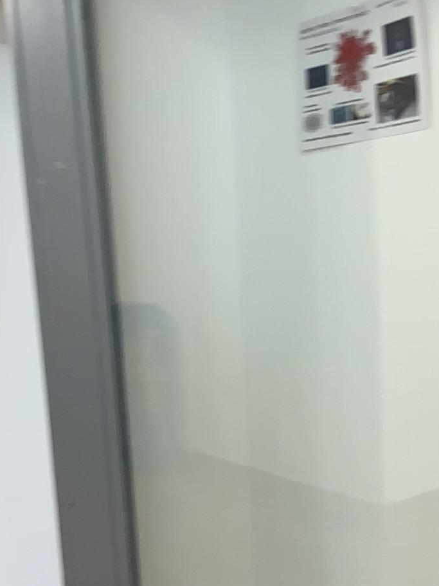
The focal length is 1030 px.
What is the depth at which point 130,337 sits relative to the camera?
191cm

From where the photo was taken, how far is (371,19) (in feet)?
5.35

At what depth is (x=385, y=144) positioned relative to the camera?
1.63m

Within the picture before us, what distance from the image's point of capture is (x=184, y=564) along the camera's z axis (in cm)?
200

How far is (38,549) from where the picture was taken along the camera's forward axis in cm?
317

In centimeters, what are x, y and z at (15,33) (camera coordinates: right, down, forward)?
(-32, -41, 172)

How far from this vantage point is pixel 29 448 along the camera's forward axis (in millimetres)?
3155

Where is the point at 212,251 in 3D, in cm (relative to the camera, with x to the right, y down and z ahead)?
(-1, -8, 202)

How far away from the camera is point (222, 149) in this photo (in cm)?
200

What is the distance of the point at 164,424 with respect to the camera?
1969 millimetres

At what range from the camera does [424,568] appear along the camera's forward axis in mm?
1631
